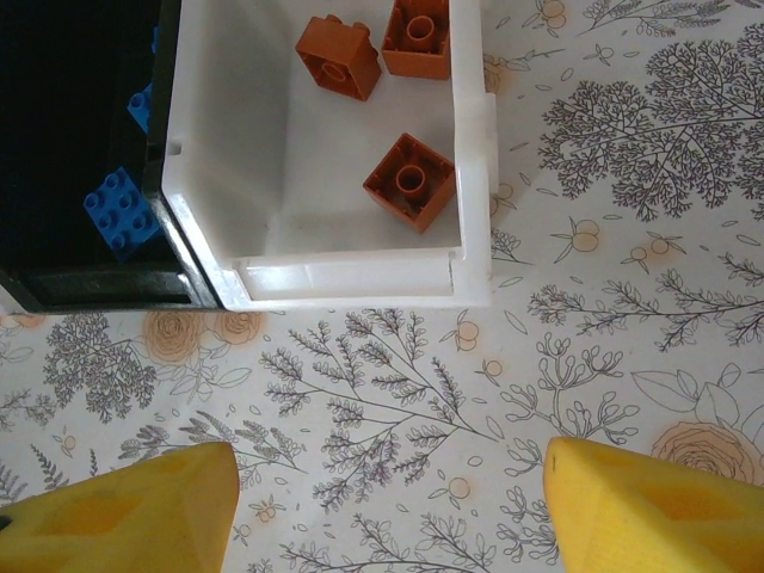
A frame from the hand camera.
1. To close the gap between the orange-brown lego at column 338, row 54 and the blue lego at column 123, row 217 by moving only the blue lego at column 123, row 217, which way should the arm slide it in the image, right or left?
right
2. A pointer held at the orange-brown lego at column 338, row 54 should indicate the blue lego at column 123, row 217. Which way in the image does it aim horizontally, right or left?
left
